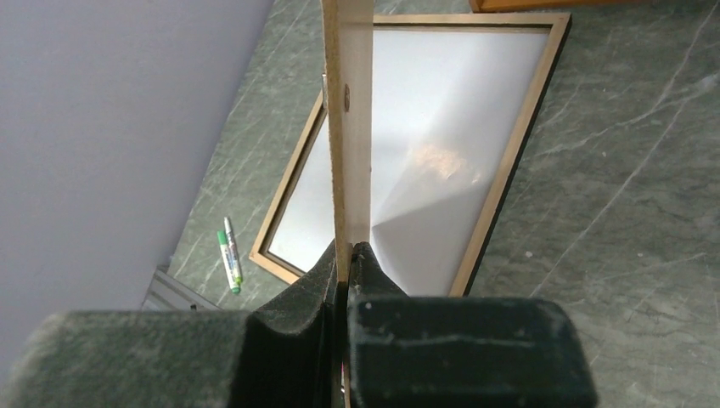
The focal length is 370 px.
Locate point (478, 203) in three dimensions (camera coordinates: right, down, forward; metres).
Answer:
(0.133, 0.001, 0.439)

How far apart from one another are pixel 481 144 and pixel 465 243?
0.125 metres

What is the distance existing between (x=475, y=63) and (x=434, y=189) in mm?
181

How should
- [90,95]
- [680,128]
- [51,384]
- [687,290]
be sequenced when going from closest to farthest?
1. [51,384]
2. [687,290]
3. [680,128]
4. [90,95]

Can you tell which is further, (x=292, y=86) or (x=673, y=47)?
(x=292, y=86)

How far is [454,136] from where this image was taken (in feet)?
1.573

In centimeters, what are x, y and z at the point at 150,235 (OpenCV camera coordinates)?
(-41.5, 6.3, 70.4)

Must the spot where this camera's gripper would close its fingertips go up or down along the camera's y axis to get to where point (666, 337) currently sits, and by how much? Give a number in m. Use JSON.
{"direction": "down", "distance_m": 0.100}

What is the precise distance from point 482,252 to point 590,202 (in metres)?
0.121

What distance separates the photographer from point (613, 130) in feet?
1.269

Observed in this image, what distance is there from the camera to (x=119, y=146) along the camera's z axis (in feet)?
2.062

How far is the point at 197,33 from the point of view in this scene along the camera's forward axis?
69.4 cm

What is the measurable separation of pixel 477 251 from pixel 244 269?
1.271 ft

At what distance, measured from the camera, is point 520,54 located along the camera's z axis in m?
0.460

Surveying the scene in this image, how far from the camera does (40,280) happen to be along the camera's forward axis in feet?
1.901

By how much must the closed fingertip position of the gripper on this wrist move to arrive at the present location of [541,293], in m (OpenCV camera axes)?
(0.187, 0.076, 0.231)

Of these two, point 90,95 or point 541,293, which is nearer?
point 541,293

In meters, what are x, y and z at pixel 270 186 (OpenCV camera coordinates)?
(-0.165, -0.027, 0.633)

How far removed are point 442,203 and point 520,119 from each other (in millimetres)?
135

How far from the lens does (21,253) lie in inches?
21.80

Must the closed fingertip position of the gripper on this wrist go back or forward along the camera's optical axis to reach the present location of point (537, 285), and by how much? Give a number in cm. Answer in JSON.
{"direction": "forward", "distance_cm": 23.4}

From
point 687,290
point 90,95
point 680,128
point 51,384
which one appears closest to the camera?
point 51,384

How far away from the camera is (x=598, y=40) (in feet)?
1.377

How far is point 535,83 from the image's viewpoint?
433 mm

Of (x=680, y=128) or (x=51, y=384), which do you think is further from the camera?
(x=680, y=128)

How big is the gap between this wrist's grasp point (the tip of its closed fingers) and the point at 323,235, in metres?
0.401

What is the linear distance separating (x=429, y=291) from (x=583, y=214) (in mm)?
187
